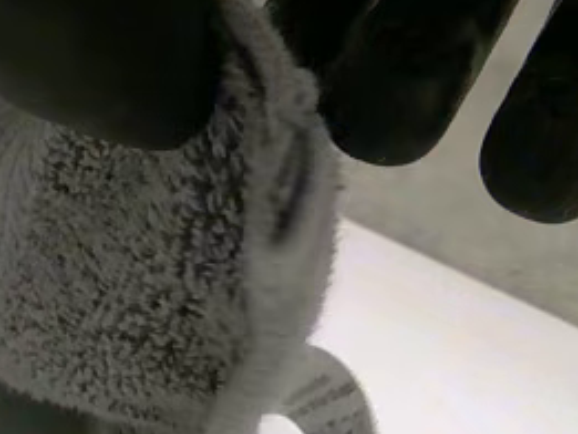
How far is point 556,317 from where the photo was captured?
69.4 centimetres

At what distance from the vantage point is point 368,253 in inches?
26.03

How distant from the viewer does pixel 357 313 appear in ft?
1.752

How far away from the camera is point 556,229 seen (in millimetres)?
683

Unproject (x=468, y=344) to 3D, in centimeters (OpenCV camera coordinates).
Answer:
(11.3, 8.1, 55.5)

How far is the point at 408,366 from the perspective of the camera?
1.578 feet

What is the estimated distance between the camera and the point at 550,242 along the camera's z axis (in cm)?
68.5

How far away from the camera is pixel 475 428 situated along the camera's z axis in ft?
1.418

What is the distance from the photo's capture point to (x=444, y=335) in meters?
0.551

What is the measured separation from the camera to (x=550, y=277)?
2.267 ft
